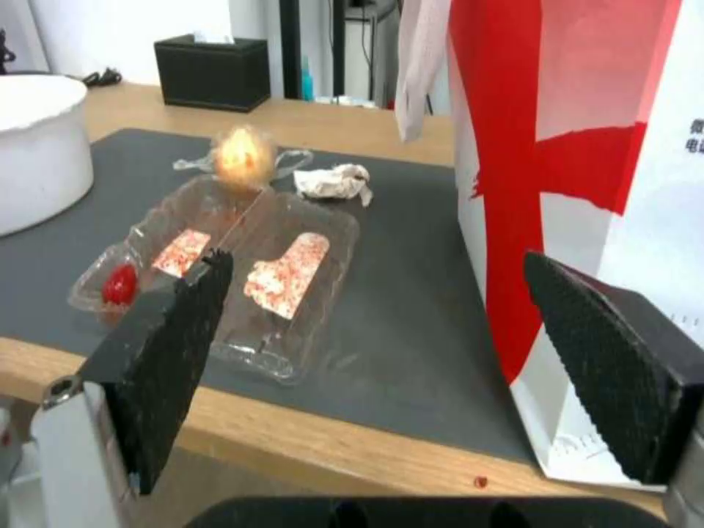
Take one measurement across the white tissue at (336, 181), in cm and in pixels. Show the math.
Real size ≈ 10.3 cm
Endpoints: (294, 174), (368, 187)
Apparent size = √((368 - 294)² + (187 - 174)²) = 75 px
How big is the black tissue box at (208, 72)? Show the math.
Real size ≈ 22.6 cm
Endpoints: (159, 68), (268, 77)
Apparent size = √((268 - 159)² + (77 - 68)²) = 109 px
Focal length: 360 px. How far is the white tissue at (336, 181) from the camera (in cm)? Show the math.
Distance = focal length · real size / apparent size = 360 · 10.3 / 75 = 49.4 cm
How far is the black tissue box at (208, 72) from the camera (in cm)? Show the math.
Distance = focal length · real size / apparent size = 360 · 22.6 / 109 = 74.6 cm
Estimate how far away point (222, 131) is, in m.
0.673
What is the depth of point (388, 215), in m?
0.451
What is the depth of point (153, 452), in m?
0.079
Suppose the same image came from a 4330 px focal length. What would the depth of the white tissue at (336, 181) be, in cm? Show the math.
Distance = focal length · real size / apparent size = 4330 · 10.3 / 75 = 594.7 cm
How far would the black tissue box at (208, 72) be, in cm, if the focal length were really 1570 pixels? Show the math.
Distance = focal length · real size / apparent size = 1570 · 22.6 / 109 = 325.5 cm
